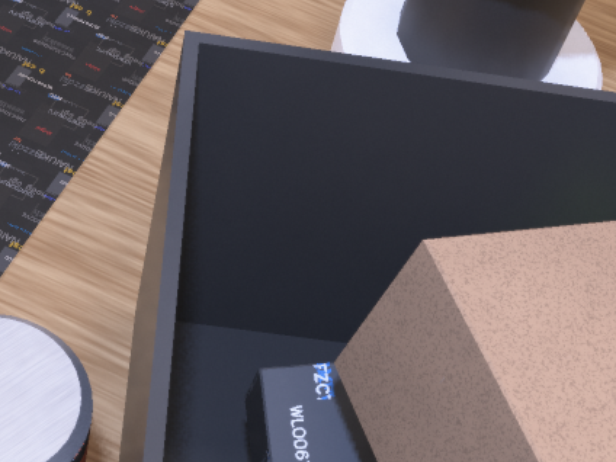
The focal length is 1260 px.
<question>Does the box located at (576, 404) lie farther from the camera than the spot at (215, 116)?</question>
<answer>No.</answer>
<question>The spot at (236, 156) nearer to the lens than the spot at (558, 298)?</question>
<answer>No.</answer>
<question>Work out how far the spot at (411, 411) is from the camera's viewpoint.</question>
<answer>Somewhere near 36.8 centimeters.</answer>
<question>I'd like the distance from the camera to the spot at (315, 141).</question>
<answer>46.2 centimeters.</answer>
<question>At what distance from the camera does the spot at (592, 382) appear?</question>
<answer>I'd estimate 34.6 centimeters.</answer>
